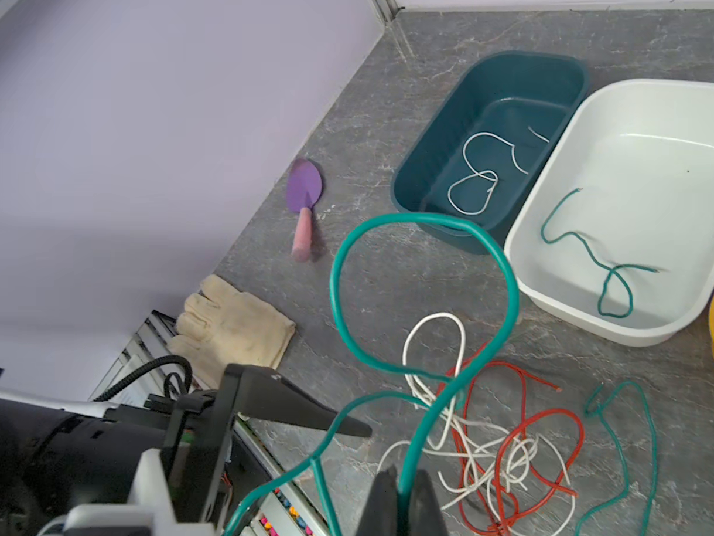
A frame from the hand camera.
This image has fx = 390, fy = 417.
Q: Could you figure out which of the spot at (x=410, y=177) and the spot at (x=189, y=128) is farther away?
Options: the spot at (x=189, y=128) | the spot at (x=410, y=177)
A: the spot at (x=189, y=128)
Q: Along the camera's viewing axis, how much farther is the spot at (x=299, y=161) than the spot at (x=645, y=97)?
Options: 64 cm | 34 cm
A: 34 cm
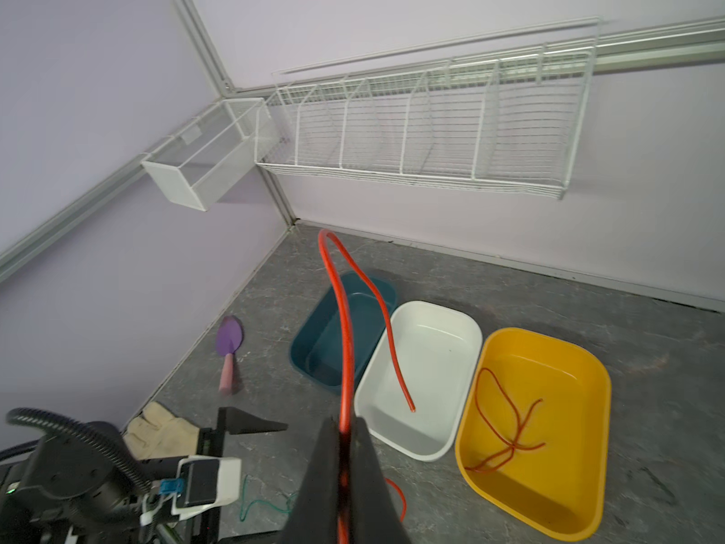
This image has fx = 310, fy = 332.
Q: Could you figure out which of the spot at (x=310, y=201) and the spot at (x=575, y=517) is farther away?
Options: the spot at (x=310, y=201) | the spot at (x=575, y=517)
A: the spot at (x=310, y=201)
Q: Along the camera's viewing axis, how much farther is the spot at (x=550, y=523) than the spot at (x=63, y=474)?
Options: 4 cm | 9 cm | 19 cm | 2 cm
A: 19 cm
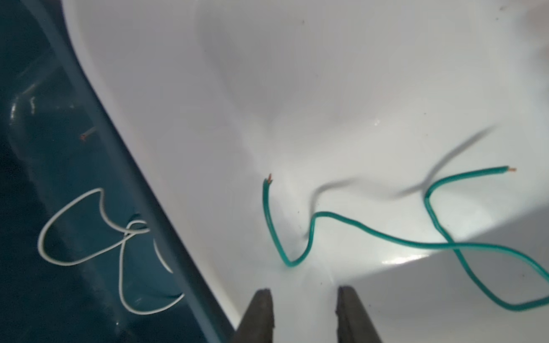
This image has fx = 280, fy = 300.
Q: Could you figure out which of the spot at (x=471, y=22) and the spot at (x=114, y=193) is farther away?
Options: the spot at (x=471, y=22) | the spot at (x=114, y=193)
A: the spot at (x=114, y=193)
Q: Along the camera's viewing axis, how much farther is the spot at (x=17, y=326) than the spot at (x=395, y=240)?
Options: 3 cm | 5 cm
A: 5 cm
